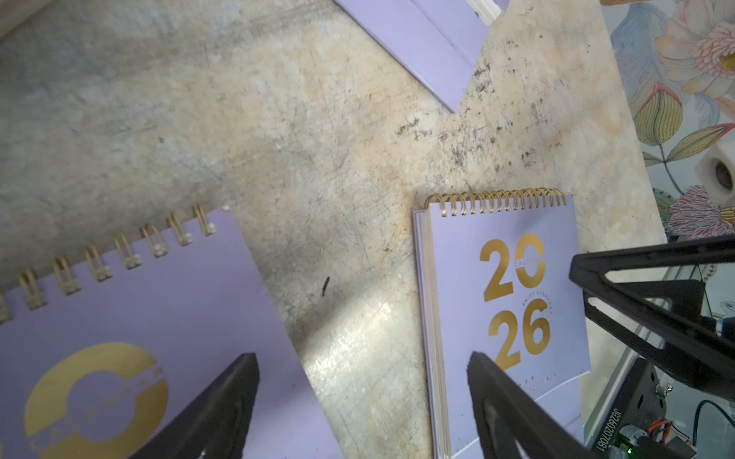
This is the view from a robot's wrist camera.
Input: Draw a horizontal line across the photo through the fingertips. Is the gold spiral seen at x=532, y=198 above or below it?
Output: Above
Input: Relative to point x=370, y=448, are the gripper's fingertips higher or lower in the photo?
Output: Higher
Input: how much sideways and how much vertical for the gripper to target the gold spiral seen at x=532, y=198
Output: Right 123 millimetres, then up 18 millimetres
